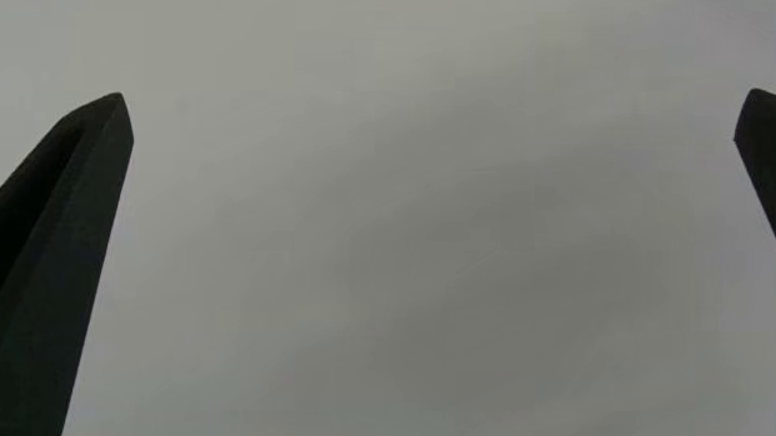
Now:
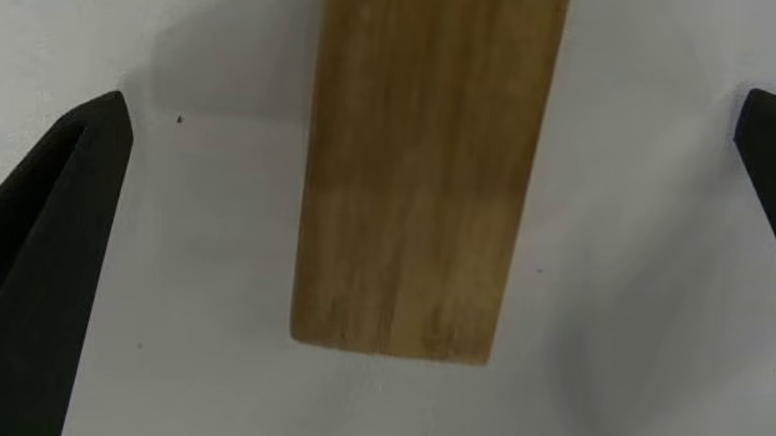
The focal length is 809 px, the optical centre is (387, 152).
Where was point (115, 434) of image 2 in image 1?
[170, 23]
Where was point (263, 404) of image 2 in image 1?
[261, 24]
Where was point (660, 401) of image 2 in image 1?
[487, 87]
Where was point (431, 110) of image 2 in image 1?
out of view
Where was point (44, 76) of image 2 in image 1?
out of view
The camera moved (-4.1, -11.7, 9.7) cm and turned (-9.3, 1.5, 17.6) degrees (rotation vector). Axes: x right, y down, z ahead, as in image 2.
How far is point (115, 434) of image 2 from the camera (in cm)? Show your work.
Match in image 1: (170, 23)
Lens distortion: small
With the camera's turn undone = (170, 23) rotated by (9.3, -1.5, -17.6) degrees = (89, -36)
Disparity in y = -36 − 434 = -470 px
Pixels from centre = -36 − 152 = -188 px
Depth = (focal length × move down − pixels from centre × move ahead) / disparity = (809 × (-11.7) − (-188) × 9.7) / (-470) = (-9465.3 − (-1823.6)) / (-470) = -7641.7 / (-470) = 16.3 cm
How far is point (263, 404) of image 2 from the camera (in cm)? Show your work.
Match in image 1: (261, 24)
Lens distortion: small
With the camera's turn undone = (261, 24) rotated by (9.3, -1.5, -17.6) degrees = (180, -64)
Disparity in y = -64 − 404 = -468 px
Pixels from centre = -64 − 152 = -216 px
Depth = (focal length × move down − pixels from centre × move ahead) / disparity = (809 × (-11.7) − (-216) × 9.7) / (-468) = (-9465.3 − (-2095.2)) / (-468) = -7370.1 / (-468) = 15.7 cm
